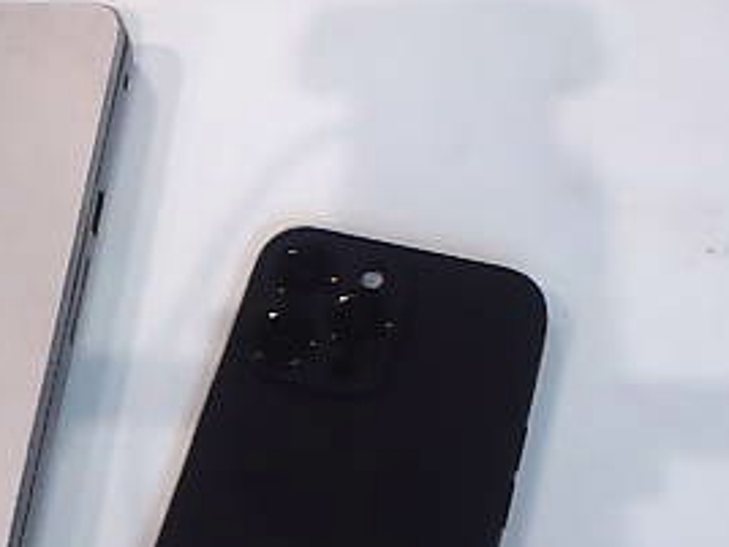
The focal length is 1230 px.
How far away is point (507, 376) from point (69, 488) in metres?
0.118

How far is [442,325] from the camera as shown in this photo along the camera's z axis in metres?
0.324

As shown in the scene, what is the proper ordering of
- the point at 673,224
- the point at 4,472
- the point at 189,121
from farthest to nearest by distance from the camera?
the point at 189,121 > the point at 673,224 > the point at 4,472

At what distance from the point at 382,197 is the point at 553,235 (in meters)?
0.049

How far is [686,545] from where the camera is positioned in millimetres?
306

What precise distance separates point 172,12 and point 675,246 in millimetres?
172

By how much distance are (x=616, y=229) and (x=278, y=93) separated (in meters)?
0.108

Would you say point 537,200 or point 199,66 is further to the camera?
point 199,66

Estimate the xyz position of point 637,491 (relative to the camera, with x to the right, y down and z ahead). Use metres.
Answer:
(0.067, 0.053, 0.313)

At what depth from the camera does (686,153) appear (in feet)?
1.146

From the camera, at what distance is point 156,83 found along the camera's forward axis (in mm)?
379

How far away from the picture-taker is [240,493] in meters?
0.311

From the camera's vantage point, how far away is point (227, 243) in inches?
13.90

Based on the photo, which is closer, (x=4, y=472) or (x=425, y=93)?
(x=4, y=472)

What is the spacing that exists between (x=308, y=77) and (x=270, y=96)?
1.3 cm

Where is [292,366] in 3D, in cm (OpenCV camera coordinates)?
(-1.9, 2.4, 32.4)

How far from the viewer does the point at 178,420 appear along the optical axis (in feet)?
1.088

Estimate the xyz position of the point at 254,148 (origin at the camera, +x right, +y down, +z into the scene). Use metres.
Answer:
(-0.033, -0.037, 0.365)

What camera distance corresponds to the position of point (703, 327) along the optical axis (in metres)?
0.328

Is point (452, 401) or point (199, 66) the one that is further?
point (199, 66)

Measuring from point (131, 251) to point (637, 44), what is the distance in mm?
161

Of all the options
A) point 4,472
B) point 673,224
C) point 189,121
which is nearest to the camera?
point 4,472

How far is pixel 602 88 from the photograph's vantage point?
36.1 cm
